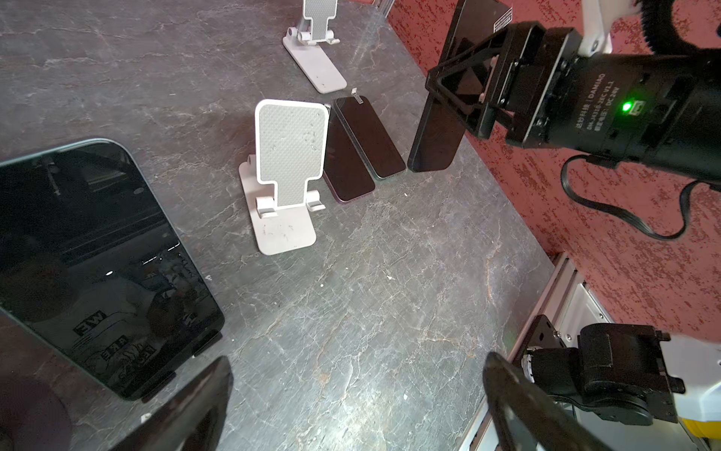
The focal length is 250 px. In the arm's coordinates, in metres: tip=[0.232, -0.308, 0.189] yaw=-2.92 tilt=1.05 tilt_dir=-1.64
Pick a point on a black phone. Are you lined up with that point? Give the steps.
Black phone: pixel (436, 129)
Going straight down, the gripper lands at: (271, 371)
Offset right in the picture ≈ 0.105 m
Offset up in the picture ≈ 0.201 m
Picture right, in the arm's axes = (cos(yaw), sin(yaw)) = (cos(-2.92), sin(-2.92)) = (-0.976, -0.220)
Picture up, in the arm's axes = (-sin(yaw), cos(yaw)) = (0.220, -0.976)
Move = offset right × picture right + offset up × picture up = 0.105 × (-0.976, -0.220) + 0.201 × (0.220, -0.976) = (-0.058, -0.219) m
Target = tip + move = (0.232, -0.308) + (-0.058, -0.219) = (0.174, -0.527) m
Length of the move = √((-0.058)² + (-0.219)²) = 0.227 m
Lined up (within 0.02 m)? 0.227 ≥ 0.02, so no
